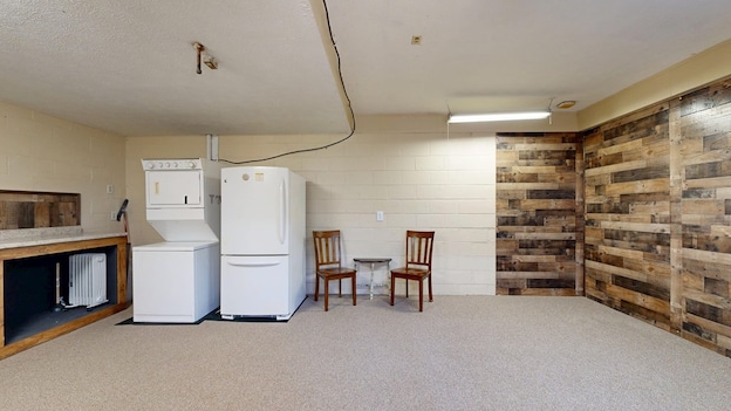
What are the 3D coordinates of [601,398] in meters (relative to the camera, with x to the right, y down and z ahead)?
(1.43, 1.17, 1.75)

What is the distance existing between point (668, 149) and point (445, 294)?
2.66 metres

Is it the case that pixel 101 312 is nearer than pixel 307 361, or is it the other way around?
pixel 307 361

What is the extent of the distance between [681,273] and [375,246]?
2.95 m

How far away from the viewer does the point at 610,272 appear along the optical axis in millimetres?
3249

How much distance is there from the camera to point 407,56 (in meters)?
2.33

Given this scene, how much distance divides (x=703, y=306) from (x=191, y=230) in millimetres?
4870

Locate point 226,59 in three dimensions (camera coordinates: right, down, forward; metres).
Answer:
(-0.96, -1.01, 2.02)

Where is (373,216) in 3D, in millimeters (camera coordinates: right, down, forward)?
(101, 141, 3872)

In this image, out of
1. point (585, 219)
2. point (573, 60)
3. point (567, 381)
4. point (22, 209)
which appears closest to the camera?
point (567, 381)

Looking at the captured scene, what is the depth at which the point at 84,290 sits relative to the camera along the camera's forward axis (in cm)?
317

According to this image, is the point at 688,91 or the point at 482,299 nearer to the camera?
the point at 688,91

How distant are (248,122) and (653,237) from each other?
437cm

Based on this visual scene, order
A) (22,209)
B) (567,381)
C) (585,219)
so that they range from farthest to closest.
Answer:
(585,219) → (22,209) → (567,381)

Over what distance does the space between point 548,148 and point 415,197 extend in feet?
5.94

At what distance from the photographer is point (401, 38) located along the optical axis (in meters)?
2.07

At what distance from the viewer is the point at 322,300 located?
3.63 metres

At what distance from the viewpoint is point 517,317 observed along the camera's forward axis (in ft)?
9.88

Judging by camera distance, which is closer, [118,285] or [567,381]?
[567,381]

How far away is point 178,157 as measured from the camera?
3.92 m

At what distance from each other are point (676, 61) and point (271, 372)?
13.3 feet

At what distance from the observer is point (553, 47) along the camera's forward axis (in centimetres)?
221

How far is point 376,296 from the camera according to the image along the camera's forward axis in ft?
12.2
